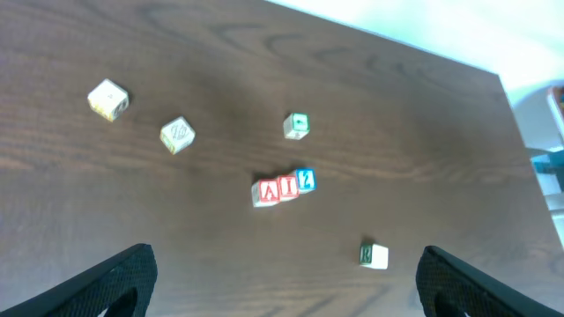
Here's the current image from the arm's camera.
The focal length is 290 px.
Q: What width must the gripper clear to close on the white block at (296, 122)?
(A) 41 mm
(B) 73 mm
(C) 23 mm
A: (A)
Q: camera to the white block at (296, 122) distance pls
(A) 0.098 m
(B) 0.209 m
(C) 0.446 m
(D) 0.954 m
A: (C)
